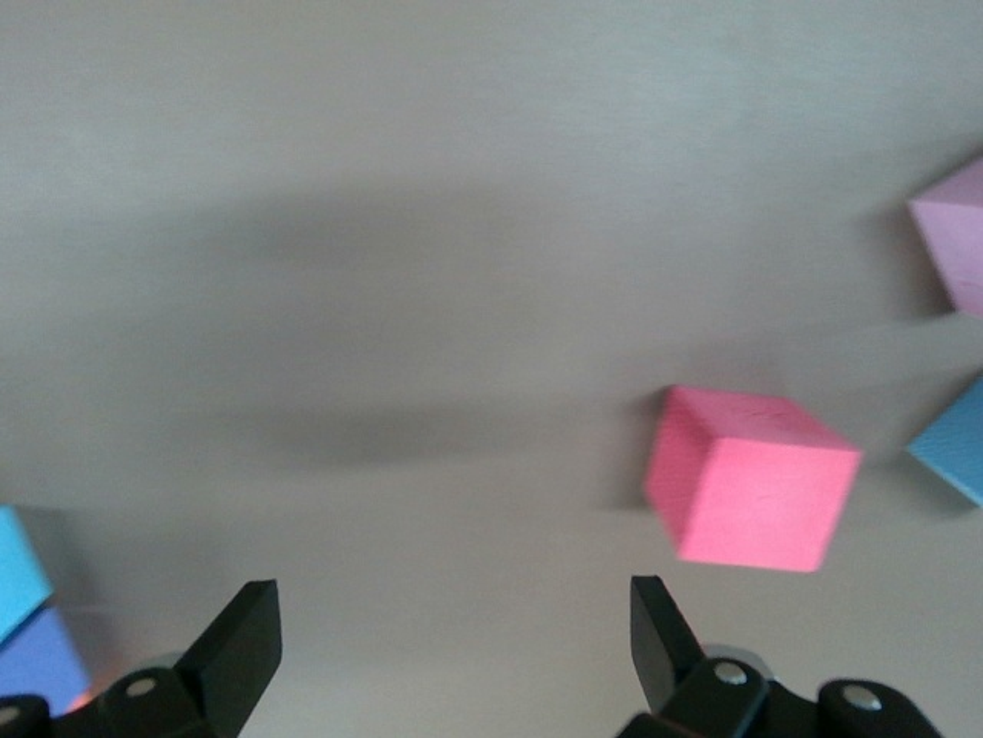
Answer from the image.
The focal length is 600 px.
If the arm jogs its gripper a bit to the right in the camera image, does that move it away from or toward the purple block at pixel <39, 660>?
away from
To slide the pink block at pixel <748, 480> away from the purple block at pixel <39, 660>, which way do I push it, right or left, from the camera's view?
right
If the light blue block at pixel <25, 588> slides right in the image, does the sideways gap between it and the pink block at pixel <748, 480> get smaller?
yes
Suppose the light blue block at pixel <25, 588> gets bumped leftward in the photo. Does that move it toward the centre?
no
